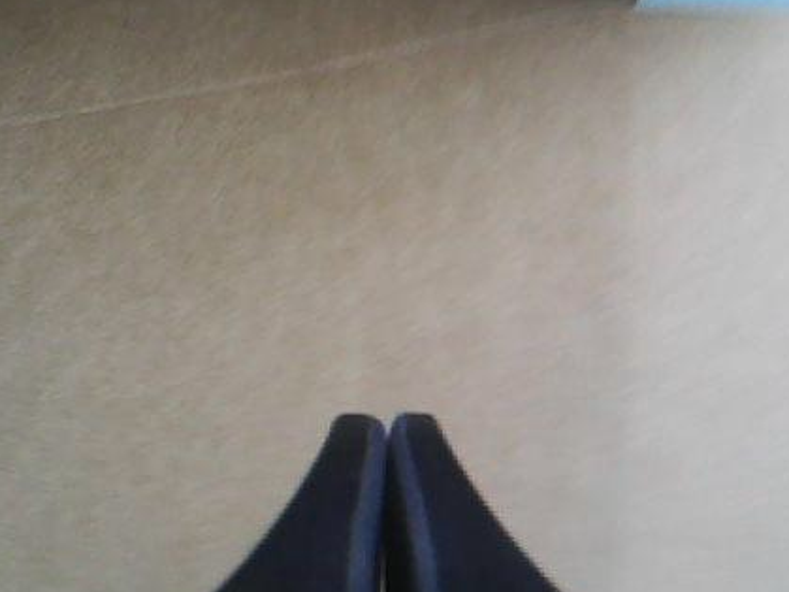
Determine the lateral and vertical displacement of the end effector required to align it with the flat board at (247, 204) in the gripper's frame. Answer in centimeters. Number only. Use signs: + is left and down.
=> [4.7, 3.4]
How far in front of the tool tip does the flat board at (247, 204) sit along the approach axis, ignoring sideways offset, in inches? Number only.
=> 8.3
